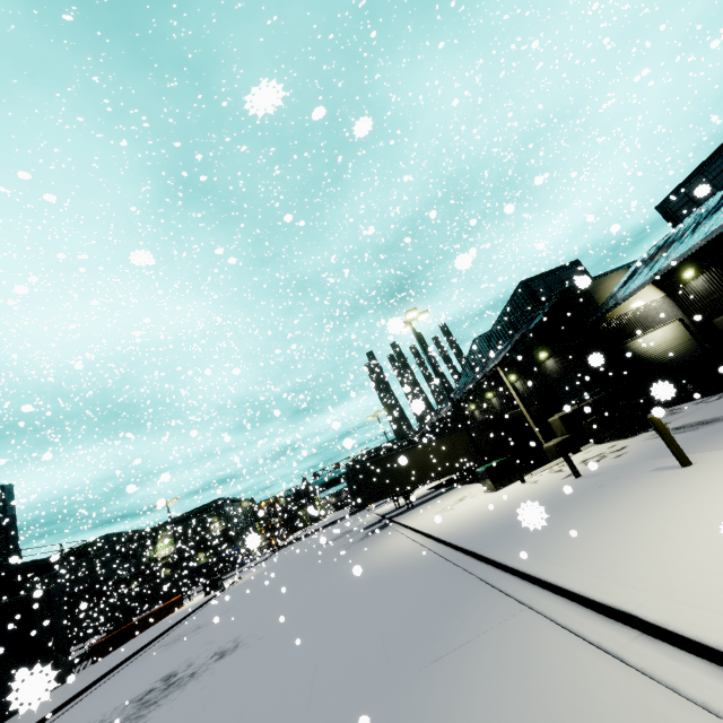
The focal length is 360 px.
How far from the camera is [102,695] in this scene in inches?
535

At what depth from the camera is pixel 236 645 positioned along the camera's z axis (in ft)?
38.1

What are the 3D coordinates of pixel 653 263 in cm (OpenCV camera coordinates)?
(1443, -483, 1786)

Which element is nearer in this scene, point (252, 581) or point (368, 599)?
point (368, 599)

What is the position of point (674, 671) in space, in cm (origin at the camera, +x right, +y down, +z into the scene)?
(277, 274, 320)

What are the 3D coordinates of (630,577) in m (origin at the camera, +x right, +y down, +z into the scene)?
(3.42, 2.74, 4.58)

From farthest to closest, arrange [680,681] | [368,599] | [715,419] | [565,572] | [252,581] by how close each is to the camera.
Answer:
[252,581]
[715,419]
[368,599]
[565,572]
[680,681]

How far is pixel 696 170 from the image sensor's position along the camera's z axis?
2075 cm

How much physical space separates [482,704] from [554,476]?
1101 cm

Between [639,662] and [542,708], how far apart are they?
1046 mm

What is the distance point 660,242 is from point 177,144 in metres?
24.6

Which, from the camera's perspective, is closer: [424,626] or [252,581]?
[424,626]

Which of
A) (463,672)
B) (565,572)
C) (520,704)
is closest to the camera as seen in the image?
(520,704)

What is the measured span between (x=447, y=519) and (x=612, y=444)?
24.9 feet

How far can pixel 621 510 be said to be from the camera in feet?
23.0

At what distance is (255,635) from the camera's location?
11.8 meters

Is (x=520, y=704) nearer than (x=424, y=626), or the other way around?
(x=520, y=704)

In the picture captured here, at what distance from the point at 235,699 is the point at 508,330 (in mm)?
26496

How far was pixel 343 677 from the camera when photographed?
20.2ft

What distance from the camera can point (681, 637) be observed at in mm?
3355

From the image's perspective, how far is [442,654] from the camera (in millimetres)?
5422

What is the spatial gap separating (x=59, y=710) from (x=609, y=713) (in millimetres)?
20182

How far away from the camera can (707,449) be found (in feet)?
28.9
